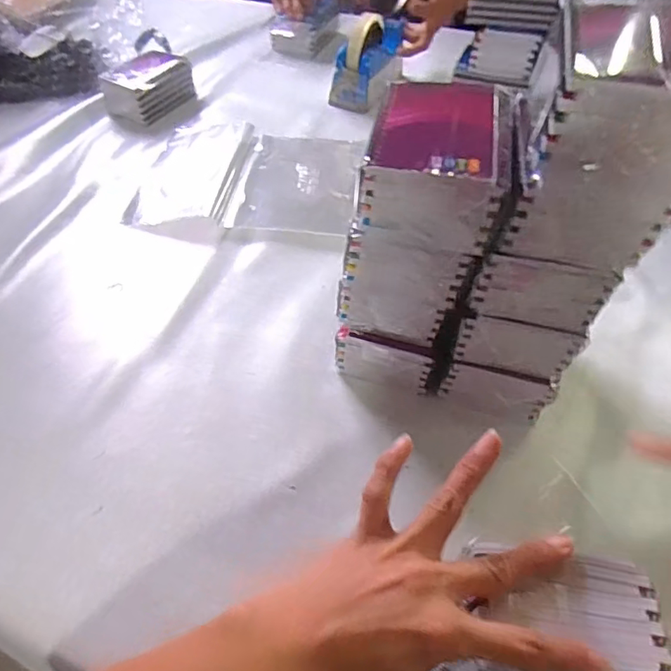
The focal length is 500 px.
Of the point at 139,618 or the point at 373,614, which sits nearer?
the point at 373,614

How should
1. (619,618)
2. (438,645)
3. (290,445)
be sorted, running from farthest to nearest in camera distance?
(290,445)
(619,618)
(438,645)

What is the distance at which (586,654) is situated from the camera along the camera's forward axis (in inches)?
9.26

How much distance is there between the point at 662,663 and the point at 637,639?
0.041 ft

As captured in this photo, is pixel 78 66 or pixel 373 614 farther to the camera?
pixel 78 66

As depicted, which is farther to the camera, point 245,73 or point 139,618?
point 245,73

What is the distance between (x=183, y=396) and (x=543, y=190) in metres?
0.34

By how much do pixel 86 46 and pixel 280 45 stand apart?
339 mm

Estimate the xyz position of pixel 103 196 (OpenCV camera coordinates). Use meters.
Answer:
(-0.318, -0.188, 0.671)

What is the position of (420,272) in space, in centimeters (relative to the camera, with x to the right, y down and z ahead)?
(6.3, -4.7, 40.9)

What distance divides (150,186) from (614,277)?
0.58 metres

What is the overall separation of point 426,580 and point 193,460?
0.860ft

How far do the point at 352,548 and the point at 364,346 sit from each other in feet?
0.81

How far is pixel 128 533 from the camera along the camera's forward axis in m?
0.38

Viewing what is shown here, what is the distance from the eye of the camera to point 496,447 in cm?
26.3

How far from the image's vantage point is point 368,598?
0.23 m

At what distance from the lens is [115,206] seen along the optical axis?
2.167 feet

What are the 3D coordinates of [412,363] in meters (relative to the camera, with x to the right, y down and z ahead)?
(0.068, 0.027, 0.471)

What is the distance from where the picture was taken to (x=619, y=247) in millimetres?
363

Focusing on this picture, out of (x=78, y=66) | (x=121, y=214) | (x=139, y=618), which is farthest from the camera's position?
(x=78, y=66)

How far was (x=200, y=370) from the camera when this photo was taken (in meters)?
0.50

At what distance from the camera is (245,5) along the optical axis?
120.8 centimetres

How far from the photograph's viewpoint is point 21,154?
29.39 inches
